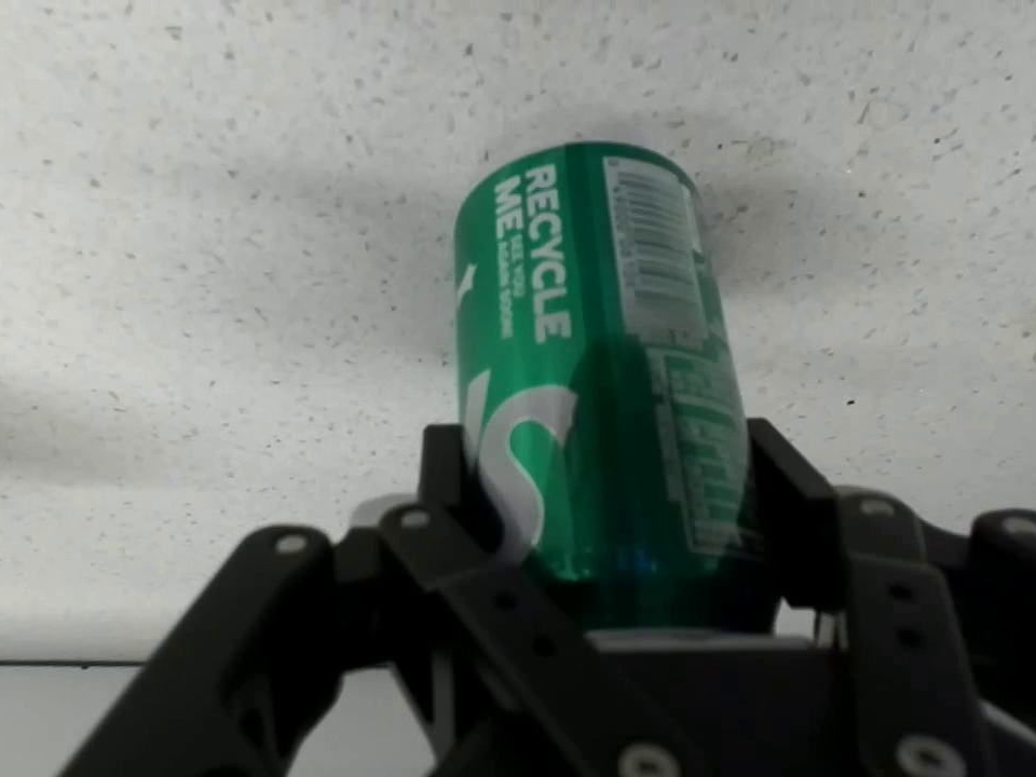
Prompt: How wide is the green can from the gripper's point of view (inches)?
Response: 2 in

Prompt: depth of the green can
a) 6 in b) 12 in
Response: a)

